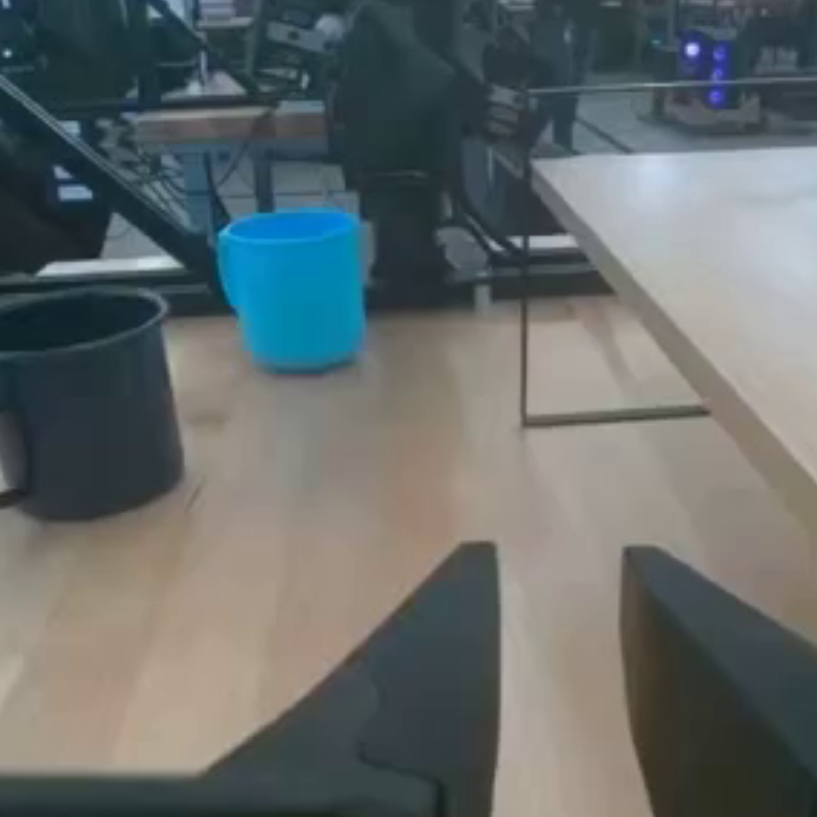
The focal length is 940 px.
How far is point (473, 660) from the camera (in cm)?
8.3
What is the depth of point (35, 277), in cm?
76.8
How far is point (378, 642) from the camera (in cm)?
8.0
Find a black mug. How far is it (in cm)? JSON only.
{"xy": [110, 441], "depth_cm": 44.9}
